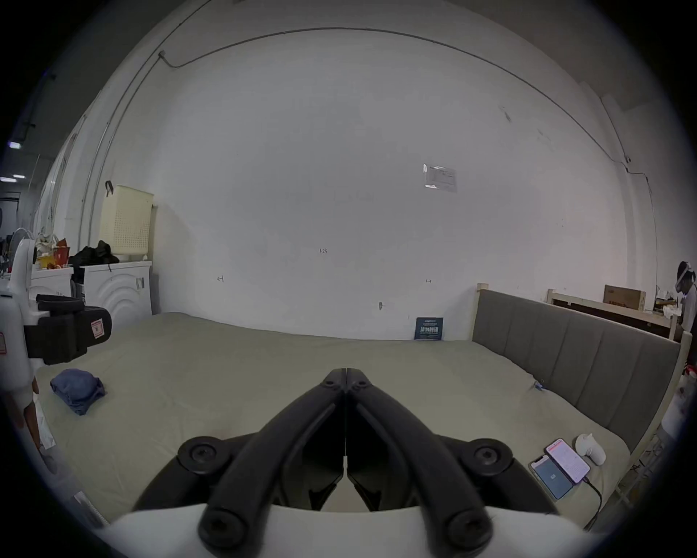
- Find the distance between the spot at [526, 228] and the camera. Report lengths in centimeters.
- 112.0 centimeters
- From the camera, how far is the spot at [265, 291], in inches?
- 44.3 inches
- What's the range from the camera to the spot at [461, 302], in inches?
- 45.4 inches
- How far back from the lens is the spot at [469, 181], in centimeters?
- 109.0 centimeters
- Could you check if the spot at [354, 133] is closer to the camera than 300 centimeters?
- Yes
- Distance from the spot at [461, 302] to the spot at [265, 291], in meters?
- 1.183 meters
